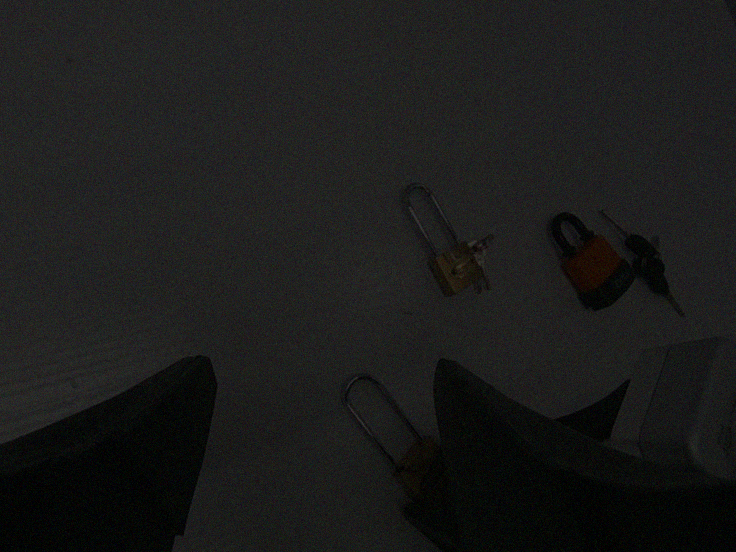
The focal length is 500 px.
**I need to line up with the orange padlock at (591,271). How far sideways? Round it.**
18 cm right.

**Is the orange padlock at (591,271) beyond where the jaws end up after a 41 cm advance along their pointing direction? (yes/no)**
No.

